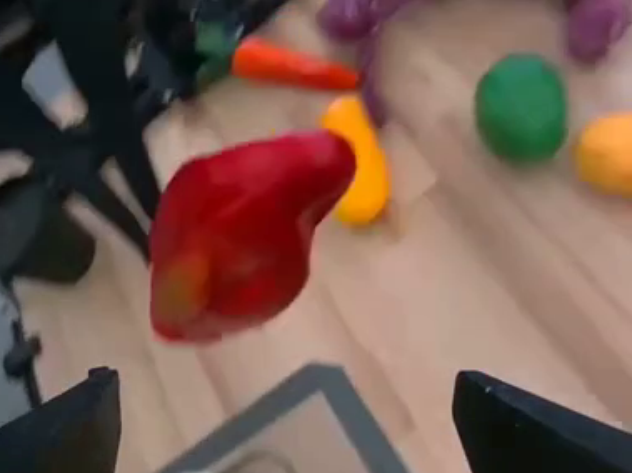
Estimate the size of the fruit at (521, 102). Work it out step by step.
Real span ≈ 7.8 cm
Endpoints: (521, 54), (521, 162)
Apparent span = 162 - 54 = 108 px
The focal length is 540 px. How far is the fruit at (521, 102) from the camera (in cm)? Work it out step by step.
Distance from the camera = focal length * real span / apparent span = 540 * 7.8 / 108 = 39.0 cm
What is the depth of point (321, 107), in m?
0.55
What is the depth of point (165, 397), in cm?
52.6
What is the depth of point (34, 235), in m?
0.56
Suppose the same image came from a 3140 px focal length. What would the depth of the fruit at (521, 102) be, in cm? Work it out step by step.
Distance from the camera = focal length * real span / apparent span = 3140 * 7.8 / 108 = 226.8 cm
